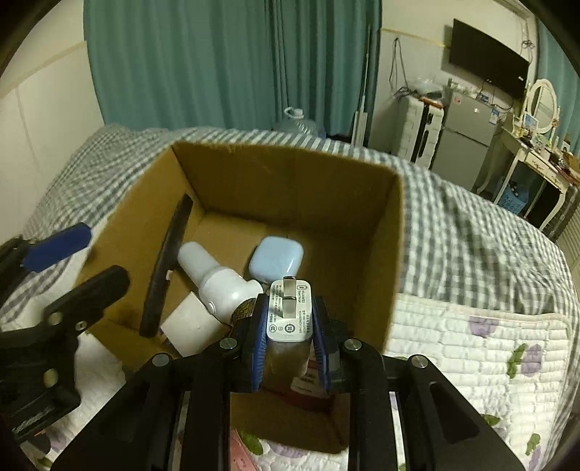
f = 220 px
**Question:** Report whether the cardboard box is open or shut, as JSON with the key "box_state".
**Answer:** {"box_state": "open"}

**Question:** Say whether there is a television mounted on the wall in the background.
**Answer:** Yes, there is.

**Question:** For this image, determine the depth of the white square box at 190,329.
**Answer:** 17.4 centimetres.

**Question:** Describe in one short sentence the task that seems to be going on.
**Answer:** A gripper seems to be picking up an item from, or placing it into, a box of assorted objects on a bed.

